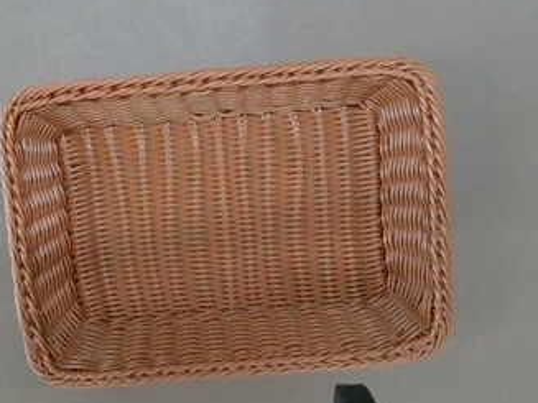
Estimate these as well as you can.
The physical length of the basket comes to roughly 13.4in.
